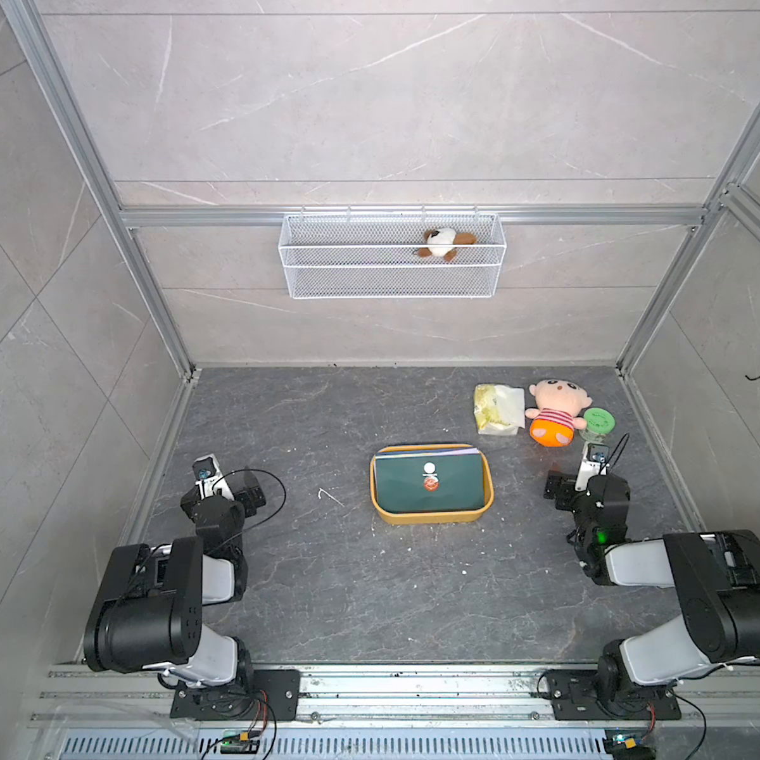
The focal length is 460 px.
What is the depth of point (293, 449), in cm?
106.4
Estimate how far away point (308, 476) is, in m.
1.017
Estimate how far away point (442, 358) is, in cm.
124.1
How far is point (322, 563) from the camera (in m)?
0.890
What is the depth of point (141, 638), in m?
0.441
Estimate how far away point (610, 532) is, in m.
0.735
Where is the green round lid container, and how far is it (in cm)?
(600, 422), 104.9 cm
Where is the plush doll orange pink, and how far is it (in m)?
(555, 420), 1.043 m
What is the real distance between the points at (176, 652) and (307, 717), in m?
0.401
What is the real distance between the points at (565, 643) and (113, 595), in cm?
71.4
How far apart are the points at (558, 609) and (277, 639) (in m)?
0.507
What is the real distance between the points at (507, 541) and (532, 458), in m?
0.219
